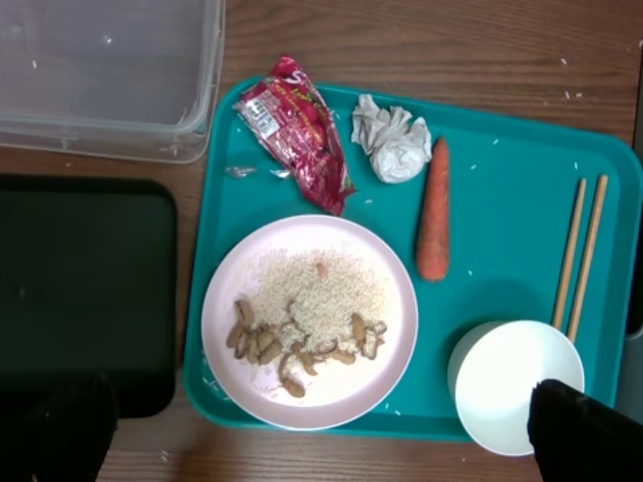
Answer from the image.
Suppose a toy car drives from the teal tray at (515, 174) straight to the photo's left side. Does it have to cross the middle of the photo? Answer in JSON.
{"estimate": "yes"}
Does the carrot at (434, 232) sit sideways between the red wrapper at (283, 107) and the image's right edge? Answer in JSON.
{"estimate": "yes"}
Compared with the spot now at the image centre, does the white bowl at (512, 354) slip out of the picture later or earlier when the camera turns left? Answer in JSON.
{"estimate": "earlier"}
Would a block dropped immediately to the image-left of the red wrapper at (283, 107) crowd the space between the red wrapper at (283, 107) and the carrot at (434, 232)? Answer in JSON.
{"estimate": "no"}
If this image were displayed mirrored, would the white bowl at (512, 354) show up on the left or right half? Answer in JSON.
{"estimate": "left"}
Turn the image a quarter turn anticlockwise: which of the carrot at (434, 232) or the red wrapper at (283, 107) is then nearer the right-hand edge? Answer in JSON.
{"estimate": "the carrot"}
